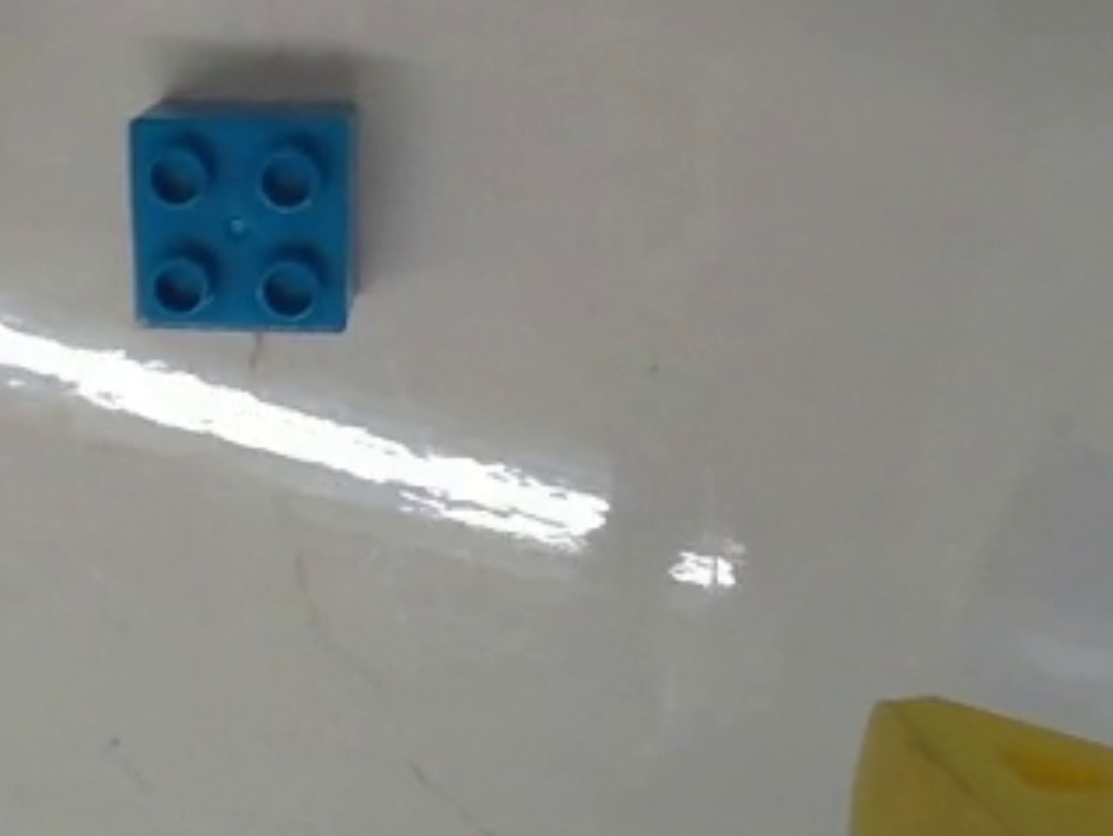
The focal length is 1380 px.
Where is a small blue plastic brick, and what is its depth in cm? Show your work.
Pixel: (246, 190)
Opposite edges: (134, 216), (355, 216)
Apparent span = 355 - 134 = 221 px
Real span ~ 3.2 cm
Distance from the camera = focal length * real span / apparent span = 1380 * 3.2 / 221 = 20.0 cm
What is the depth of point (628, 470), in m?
0.223
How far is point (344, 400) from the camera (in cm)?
22.4
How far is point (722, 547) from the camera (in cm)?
22.5
